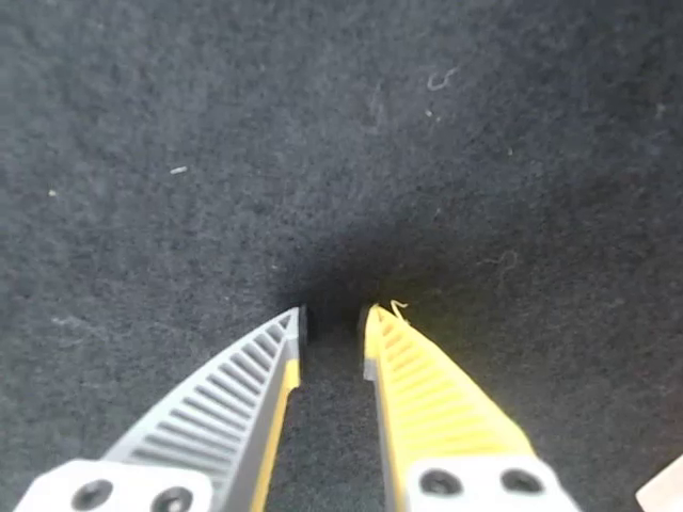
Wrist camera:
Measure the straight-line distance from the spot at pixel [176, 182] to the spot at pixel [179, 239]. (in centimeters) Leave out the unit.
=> 1.3
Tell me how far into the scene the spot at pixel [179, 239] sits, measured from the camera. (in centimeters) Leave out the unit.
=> 11.1
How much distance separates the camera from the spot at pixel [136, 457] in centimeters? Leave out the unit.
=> 7.6
